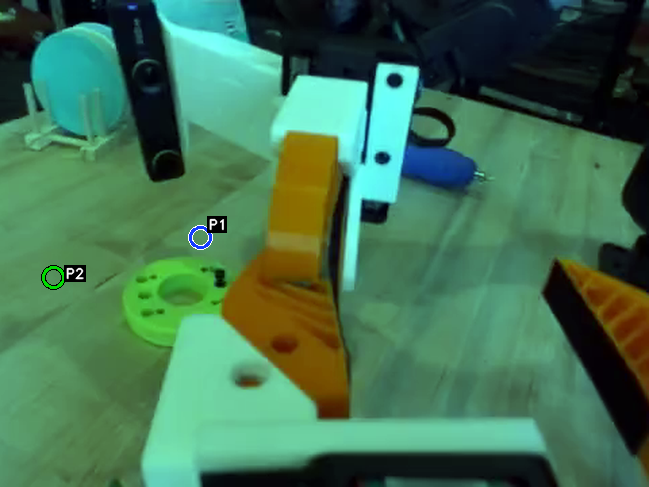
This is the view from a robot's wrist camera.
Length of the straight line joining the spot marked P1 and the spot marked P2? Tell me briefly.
I'd say 13.2 centimeters.

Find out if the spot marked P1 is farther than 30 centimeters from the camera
Yes.

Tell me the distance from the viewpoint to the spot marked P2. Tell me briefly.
Looks like 40.6 centimeters.

